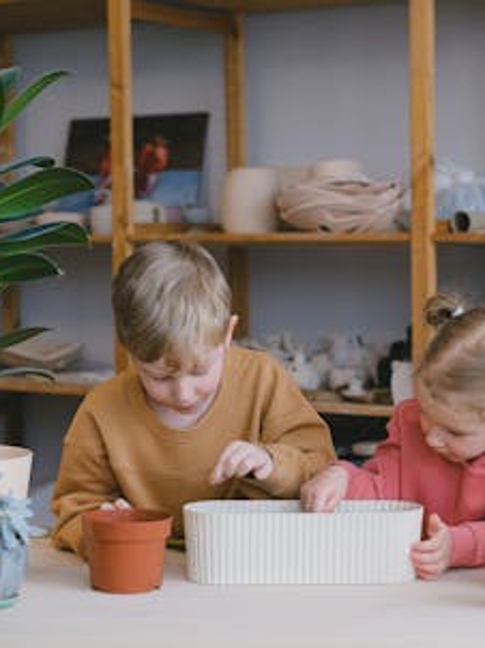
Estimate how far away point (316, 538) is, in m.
1.812
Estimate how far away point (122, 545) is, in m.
1.786
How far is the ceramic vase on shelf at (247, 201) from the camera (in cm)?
380.7
